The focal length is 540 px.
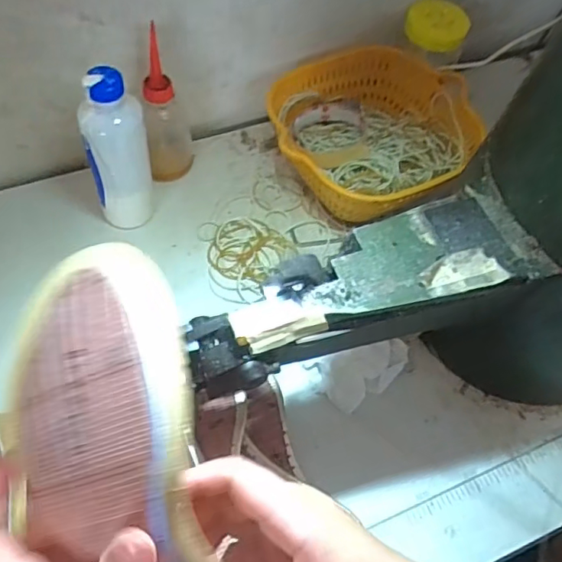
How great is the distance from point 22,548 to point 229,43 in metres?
0.512

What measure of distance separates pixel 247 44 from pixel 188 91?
0.267 ft

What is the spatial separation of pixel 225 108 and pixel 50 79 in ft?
0.629

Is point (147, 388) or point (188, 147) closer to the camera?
point (147, 388)

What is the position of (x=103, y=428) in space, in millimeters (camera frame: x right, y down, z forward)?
(-77, 64, 233)

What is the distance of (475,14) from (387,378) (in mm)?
477

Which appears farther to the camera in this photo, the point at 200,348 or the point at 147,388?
the point at 200,348

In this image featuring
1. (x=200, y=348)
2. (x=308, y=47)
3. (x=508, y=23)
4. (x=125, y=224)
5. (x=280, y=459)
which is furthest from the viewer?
(x=508, y=23)

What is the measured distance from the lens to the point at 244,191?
612mm

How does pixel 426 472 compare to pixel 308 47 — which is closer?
pixel 426 472

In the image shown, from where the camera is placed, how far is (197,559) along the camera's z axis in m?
0.237

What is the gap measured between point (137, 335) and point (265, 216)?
374 millimetres

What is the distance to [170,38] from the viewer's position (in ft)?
1.801

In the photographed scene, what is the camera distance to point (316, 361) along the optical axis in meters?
0.515

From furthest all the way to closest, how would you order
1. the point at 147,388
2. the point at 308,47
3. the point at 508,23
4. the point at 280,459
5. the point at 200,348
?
1. the point at 508,23
2. the point at 308,47
3. the point at 280,459
4. the point at 200,348
5. the point at 147,388

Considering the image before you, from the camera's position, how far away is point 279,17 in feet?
1.933

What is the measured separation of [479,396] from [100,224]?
0.423 m

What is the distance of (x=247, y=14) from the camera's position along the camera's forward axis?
1.885ft

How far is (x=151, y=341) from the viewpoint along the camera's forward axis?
238 mm

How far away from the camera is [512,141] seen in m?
0.392

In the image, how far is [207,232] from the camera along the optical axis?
584mm

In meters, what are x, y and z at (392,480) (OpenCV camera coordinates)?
(0.098, 0.176, 0.481)

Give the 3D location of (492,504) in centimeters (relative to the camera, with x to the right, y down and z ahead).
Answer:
(18.2, 19.2, 47.2)
